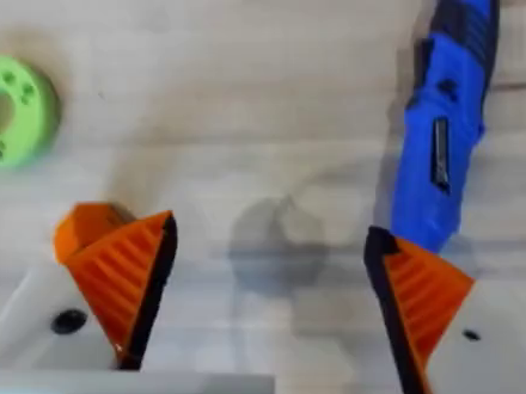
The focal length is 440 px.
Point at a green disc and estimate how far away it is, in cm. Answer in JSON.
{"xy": [1, 97], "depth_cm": 36.6}
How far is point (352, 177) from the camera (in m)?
0.340
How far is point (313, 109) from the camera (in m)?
0.342
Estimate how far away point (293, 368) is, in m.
0.348
